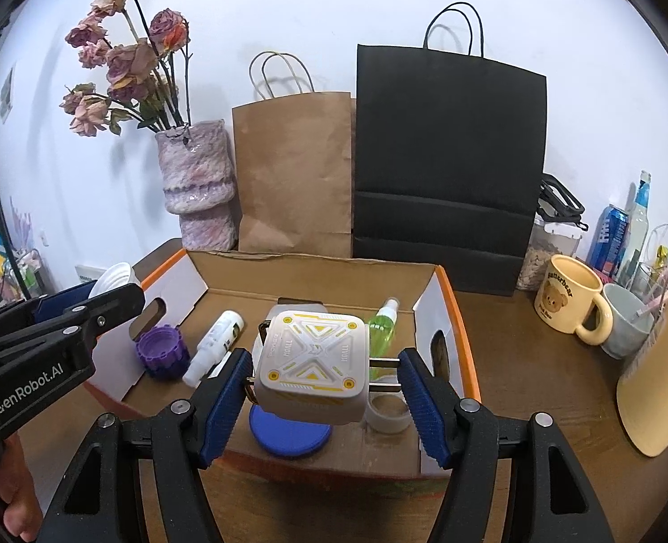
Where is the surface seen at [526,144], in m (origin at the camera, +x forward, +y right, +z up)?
(0.254, 0.241, 0.159)

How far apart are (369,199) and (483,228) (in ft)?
0.514

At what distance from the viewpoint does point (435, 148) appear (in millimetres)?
294

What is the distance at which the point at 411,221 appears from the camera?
1.129 feet

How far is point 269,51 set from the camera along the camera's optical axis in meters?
0.316

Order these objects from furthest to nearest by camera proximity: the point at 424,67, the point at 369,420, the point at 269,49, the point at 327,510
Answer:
the point at 269,49 → the point at 424,67 → the point at 369,420 → the point at 327,510

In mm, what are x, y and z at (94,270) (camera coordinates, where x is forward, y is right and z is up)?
(745, -903, 10)

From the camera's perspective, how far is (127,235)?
0.622 meters

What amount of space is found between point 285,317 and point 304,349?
0.69 inches

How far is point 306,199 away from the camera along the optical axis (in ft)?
1.312

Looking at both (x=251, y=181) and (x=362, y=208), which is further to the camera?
(x=251, y=181)

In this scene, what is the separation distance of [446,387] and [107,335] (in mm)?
286

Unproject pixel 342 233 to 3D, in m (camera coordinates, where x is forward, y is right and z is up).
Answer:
(0.412, 0.013, 0.057)

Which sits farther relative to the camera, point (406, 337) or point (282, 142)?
point (282, 142)

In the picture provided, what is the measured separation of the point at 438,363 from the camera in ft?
0.699

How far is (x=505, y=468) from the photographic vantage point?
0.148 m

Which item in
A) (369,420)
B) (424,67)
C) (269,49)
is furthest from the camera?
(269,49)

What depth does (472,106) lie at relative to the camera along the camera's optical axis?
255 millimetres

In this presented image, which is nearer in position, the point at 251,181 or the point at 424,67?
the point at 424,67

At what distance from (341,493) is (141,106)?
0.573 metres

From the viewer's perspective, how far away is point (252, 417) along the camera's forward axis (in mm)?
188

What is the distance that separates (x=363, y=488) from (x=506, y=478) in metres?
0.128

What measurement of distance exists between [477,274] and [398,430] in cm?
25.4
